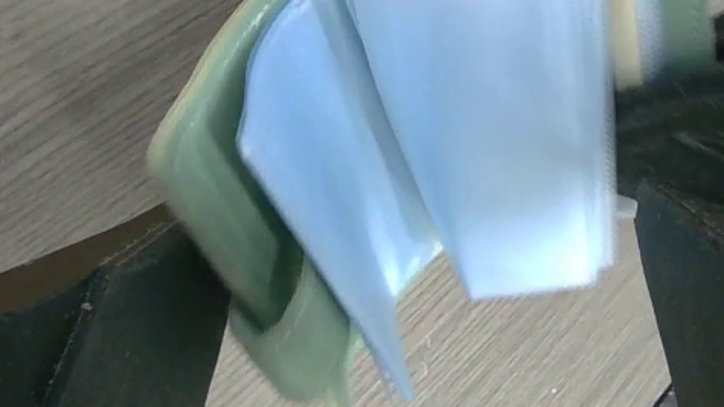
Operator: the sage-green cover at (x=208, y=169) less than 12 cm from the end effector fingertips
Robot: Yes.
